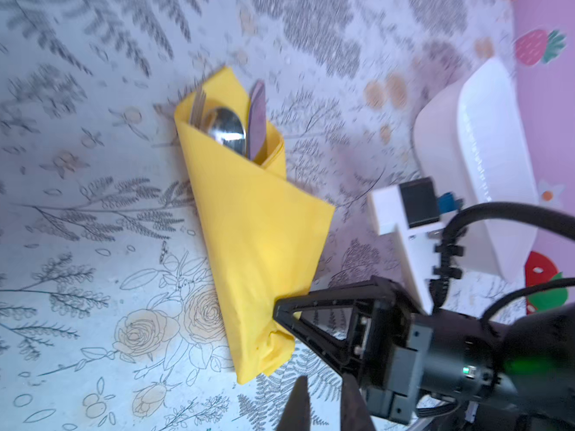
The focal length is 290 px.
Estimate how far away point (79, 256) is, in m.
0.16
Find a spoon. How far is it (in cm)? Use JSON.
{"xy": [222, 125], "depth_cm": 20.1}
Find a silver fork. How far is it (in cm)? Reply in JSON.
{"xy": [196, 112], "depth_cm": 19.3}
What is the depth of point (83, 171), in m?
0.16
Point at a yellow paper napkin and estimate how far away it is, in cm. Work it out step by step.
Location: (265, 224)
Edges: (205, 241), (333, 211)
Span in the image = sqrt((333 - 205)**2 + (241 - 211)**2) = 131 px
True span ~ 10.0 cm
Depth = focal length * true span / span in the image = 290 * 10.0 / 131 = 22.1 cm
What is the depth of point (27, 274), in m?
0.15
